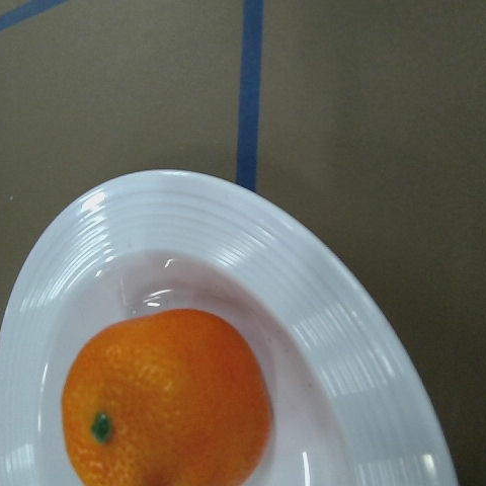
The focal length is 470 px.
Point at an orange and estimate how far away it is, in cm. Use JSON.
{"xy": [167, 402], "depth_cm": 14.0}
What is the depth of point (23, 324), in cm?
22.4
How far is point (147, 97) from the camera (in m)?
0.224
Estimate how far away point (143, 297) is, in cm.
20.0
